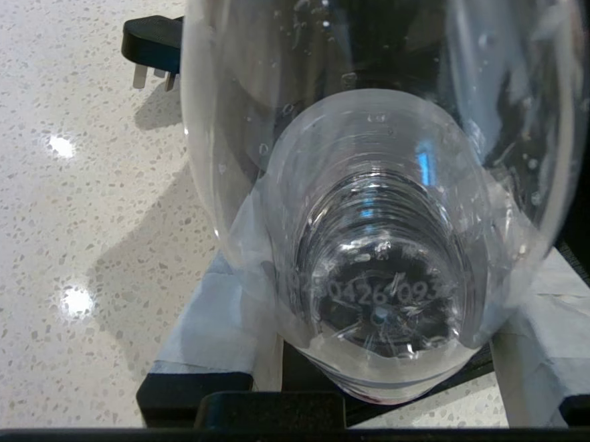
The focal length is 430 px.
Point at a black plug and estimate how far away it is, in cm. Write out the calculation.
Position in the image: (152, 43)
Edges: (121, 51), (180, 54)
Size in the image = √((180 − 121)² + (54 − 51)²) = 59 px
Actual size ≈ 3.0 cm
Distance from the camera = focal length × actual size ÷ size in the image = 430 × 3.0 ÷ 59 = 21.9 cm
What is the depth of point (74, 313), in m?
0.226
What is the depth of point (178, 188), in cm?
24.6
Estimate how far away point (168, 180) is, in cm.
24.9
